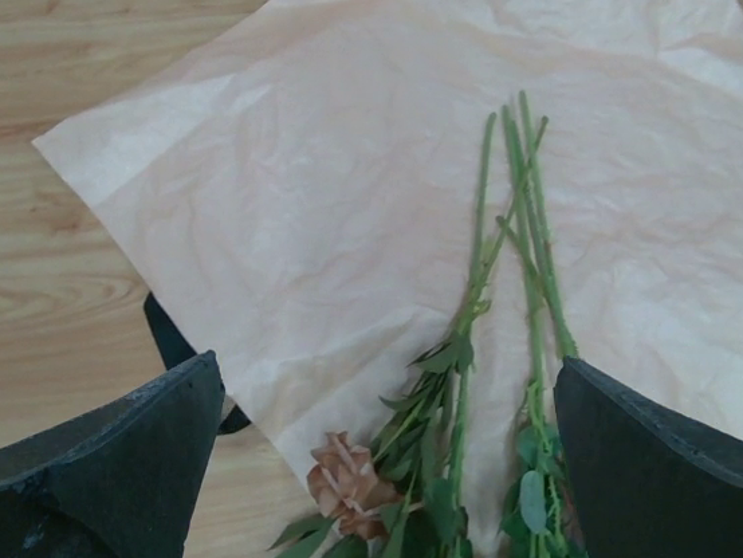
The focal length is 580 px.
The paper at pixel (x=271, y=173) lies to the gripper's left.
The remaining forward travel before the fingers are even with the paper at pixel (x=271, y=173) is 26.8 cm.
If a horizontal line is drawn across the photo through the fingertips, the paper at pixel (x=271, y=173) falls above it.
